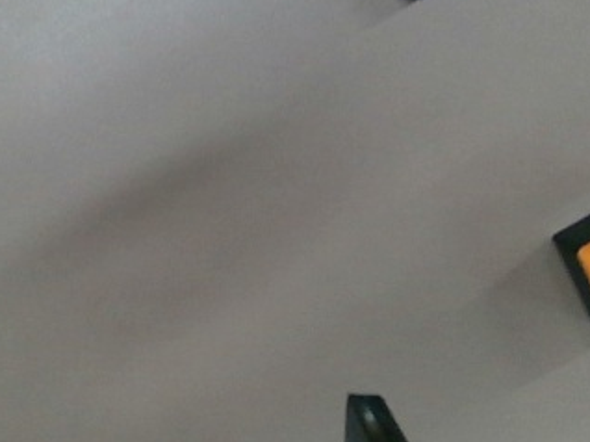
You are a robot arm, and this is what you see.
Input: the point at (60, 234) further than 100cm from cam
Return JSON.
Output: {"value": false}
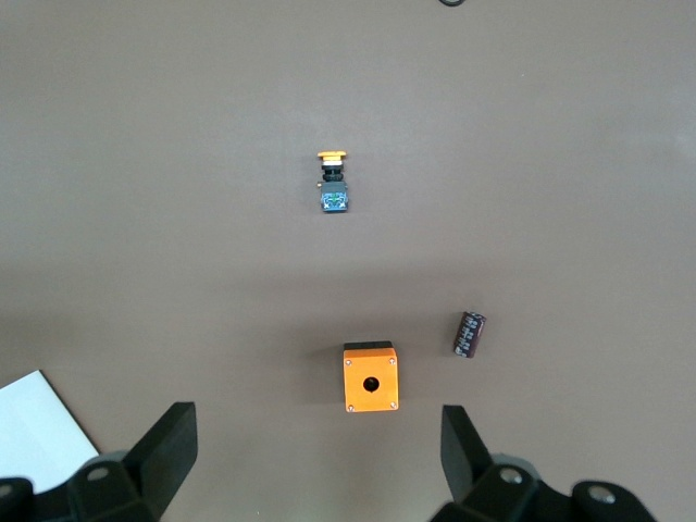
Input: the point at (352, 129) further than 80cm from cam
Return JSON.
Output: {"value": false}
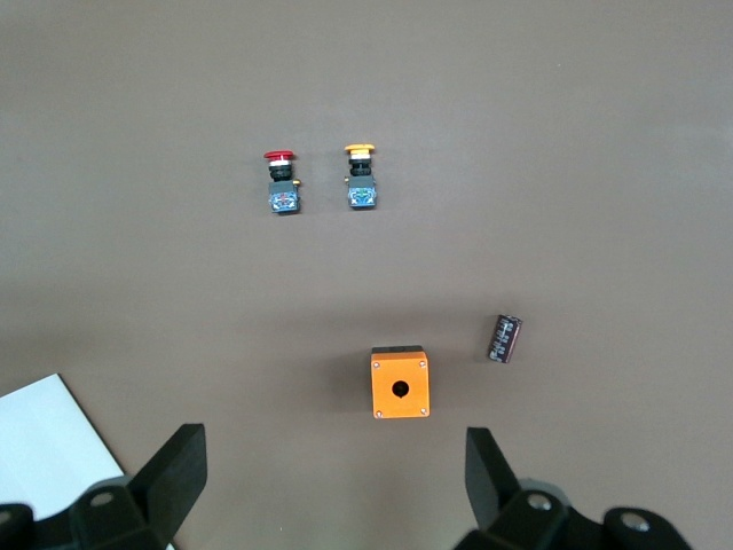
Input: the point at (364, 282) further than 100cm from cam
Return JSON.
Output: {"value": false}
